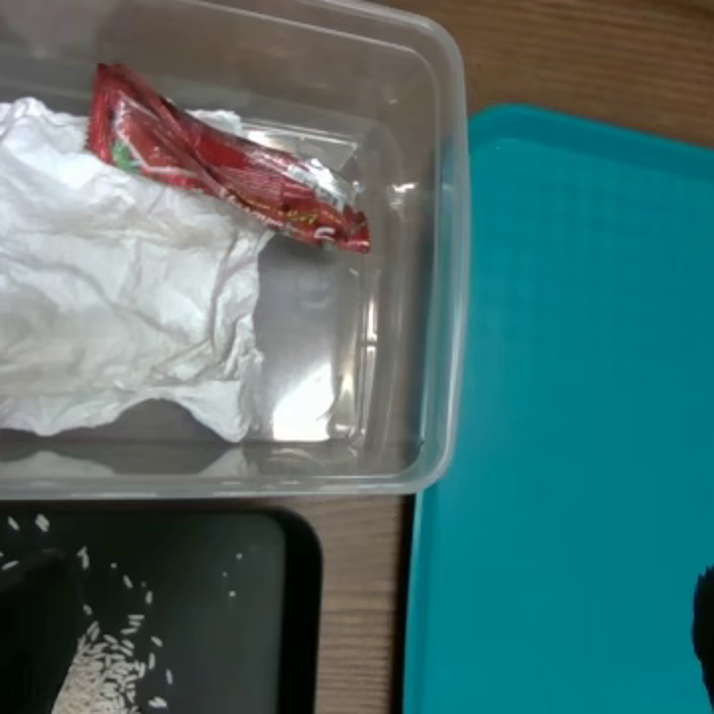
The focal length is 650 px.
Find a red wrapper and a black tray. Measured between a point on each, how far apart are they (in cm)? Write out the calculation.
Red wrapper: pixel (221, 161), depth ≈ 29.3 cm
Black tray: pixel (250, 594), depth ≈ 31.4 cm
Difference in the image plane ≈ 20.5 cm
Depth difference = 31.4 - 29.3 = 2.1 cm
Straight-line distance = √(difference in the image plane² + depth difference²) = √(20.5² + 2.1²) = 20.6 cm
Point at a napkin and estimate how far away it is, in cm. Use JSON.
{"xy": [94, 298], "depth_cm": 27.5}
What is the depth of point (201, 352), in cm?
28.5
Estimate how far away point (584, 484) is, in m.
0.38
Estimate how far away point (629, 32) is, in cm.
41.3
